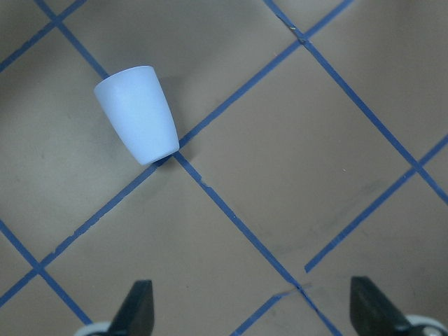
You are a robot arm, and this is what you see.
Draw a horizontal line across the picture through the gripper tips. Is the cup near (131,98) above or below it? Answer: Above
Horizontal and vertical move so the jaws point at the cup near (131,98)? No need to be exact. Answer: 122 mm to the left and 116 mm up
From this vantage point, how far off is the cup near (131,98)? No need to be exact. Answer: About 374 mm
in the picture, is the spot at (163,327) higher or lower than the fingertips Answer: Lower
